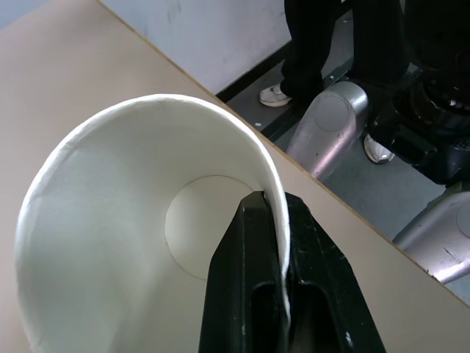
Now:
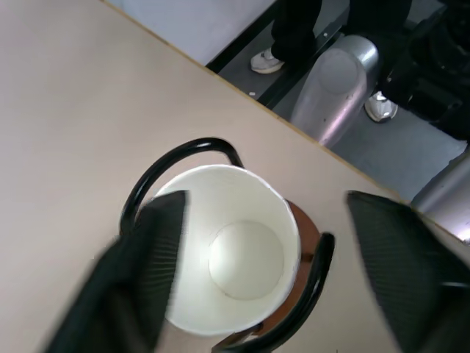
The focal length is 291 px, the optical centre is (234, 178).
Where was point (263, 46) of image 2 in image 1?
[273, 82]
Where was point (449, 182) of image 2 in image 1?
[426, 223]
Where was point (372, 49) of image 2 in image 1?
[363, 95]
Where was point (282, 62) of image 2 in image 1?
[289, 98]
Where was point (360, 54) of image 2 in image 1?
[351, 98]
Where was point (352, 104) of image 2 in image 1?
[342, 142]
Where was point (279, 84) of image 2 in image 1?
[284, 118]
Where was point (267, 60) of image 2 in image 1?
[275, 95]
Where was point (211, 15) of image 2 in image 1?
[227, 49]
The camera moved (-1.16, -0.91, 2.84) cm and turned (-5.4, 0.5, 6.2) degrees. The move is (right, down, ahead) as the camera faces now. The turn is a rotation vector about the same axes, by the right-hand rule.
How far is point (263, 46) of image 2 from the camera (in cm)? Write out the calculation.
In image 1: (273, 82)
Lens distortion: small
Without the rotation = (273, 82) rotated by (5.4, -0.5, -6.2) degrees = (259, 47)
Disparity in x = 259 - 263 = -4 px, too small to triangulate
Depth: about 103.8 cm
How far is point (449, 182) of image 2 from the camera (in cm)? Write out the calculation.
In image 1: (426, 223)
Lens distortion: small
Without the rotation = (426, 223) rotated by (5.4, -0.5, -6.2) degrees = (423, 175)
Disparity in x = 423 - 449 = -26 px
Pixels from centre = 423 - 234 = 189 px
Depth = (focal length * move right - pixels from centre * move ahead) / disparity = (291 * (-1.16) - 189 * 2.84) / (-26) = (-337.56 - 536.76) / (-26) = -874.32 / (-26) = 33.6 cm
